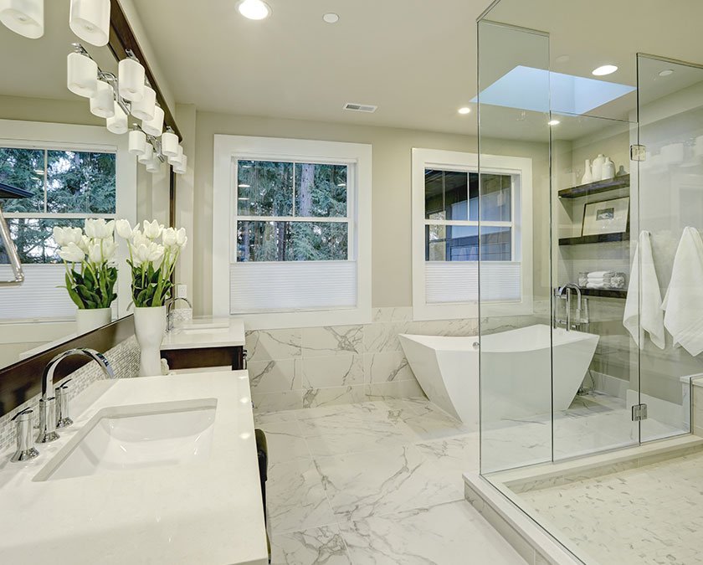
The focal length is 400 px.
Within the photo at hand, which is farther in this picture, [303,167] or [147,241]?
[303,167]

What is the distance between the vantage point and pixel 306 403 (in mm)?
3557

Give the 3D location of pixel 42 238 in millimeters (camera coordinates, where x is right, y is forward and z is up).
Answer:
(-860, 1119, 123)

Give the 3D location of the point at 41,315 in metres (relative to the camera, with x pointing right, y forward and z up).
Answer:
(-0.87, 1.13, -0.09)

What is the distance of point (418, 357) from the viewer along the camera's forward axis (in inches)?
133

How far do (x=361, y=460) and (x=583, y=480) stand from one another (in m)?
1.25

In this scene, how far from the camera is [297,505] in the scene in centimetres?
211

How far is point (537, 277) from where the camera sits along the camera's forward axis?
2076 millimetres

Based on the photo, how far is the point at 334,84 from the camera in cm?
289

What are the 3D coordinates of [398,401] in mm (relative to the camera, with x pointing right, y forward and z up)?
(435, 3697, -1092)

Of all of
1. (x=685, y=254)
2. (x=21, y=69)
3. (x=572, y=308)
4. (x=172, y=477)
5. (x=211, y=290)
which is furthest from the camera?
(x=211, y=290)

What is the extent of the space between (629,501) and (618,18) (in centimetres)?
211

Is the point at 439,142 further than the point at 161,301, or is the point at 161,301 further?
the point at 439,142

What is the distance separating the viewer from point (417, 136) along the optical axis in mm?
3852

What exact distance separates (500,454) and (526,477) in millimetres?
163

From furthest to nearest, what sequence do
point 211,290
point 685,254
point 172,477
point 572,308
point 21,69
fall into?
point 211,290 → point 572,308 → point 685,254 → point 21,69 → point 172,477

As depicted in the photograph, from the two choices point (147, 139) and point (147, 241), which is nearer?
point (147, 241)

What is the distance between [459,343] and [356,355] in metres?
0.93

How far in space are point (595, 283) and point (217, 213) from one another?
9.04 feet

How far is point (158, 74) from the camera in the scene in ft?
8.38

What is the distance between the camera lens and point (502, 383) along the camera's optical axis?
7.10 feet

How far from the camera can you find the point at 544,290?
2.06 meters

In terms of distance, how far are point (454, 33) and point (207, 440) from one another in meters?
2.39
